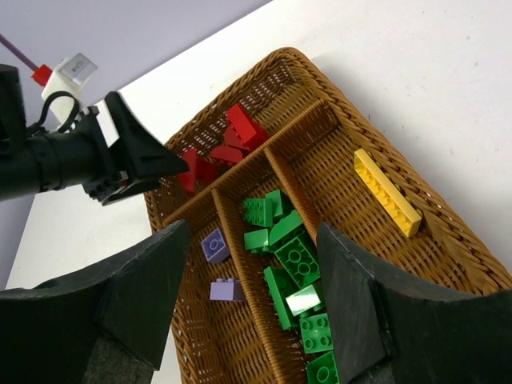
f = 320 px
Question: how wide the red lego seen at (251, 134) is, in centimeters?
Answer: 2.5 centimeters

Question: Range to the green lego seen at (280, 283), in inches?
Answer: 12.7 inches

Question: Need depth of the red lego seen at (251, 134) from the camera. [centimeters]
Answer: 37.0 centimeters

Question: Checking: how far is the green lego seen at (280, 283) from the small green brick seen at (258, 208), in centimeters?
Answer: 8.4 centimeters

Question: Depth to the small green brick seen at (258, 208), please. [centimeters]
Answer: 35.1 centimeters

